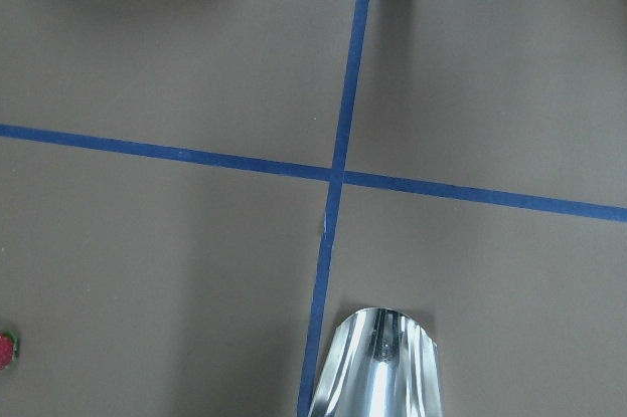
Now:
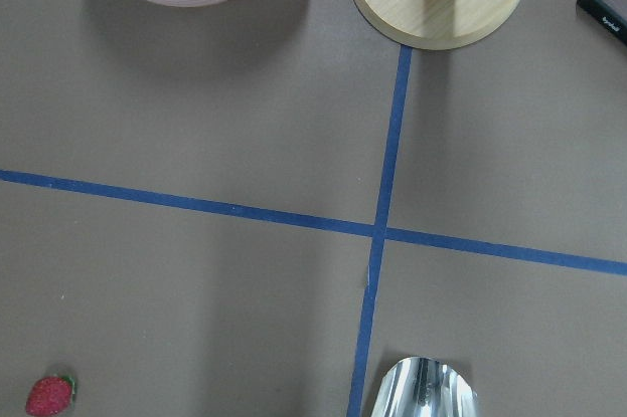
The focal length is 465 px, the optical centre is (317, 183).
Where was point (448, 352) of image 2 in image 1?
[408, 302]
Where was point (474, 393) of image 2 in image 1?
[435, 345]
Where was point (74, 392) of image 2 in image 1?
[17, 348]
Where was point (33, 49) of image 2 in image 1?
out of view
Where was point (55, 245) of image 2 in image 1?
out of view
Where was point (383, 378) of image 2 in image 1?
[337, 330]
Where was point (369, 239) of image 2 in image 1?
[326, 184]
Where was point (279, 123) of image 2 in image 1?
[228, 59]
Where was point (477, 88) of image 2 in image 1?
[443, 17]
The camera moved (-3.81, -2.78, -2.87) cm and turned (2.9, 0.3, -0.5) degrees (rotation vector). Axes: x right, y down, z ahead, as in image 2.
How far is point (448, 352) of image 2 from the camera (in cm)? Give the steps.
Match in image 1: (408, 302)
Lens distortion: small
With the camera's turn undone = (408, 302) rotated by (-2.9, -0.3, 0.5) degrees = (406, 328)
Disparity in x = 406 - 448 = -42 px
Pixels from centre = 406 - 317 = 89 px
Depth = (focal length * move right - pixels from centre * move ahead) / disparity = (465 * (-3.81) - 89 * (-2.87)) / (-42) = (-1771.65 - (-255.43)) / (-42) = -1516.22 / (-42) = 36.1 cm
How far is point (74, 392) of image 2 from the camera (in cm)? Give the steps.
Match in image 1: (17, 348)
Lens distortion: small
With the camera's turn undone = (17, 348) rotated by (-2.9, -0.3, 0.5) degrees = (6, 373)
Disparity in x = 6 - 74 = -68 px
Pixels from centre = 6 - 317 = -311 px
Depth = (focal length * move right - pixels from centre * move ahead) / disparity = (465 * (-3.81) - (-311) * (-2.87)) / (-68) = (-1771.65 - 892.57) / (-68) = -2664.22 / (-68) = 39.2 cm
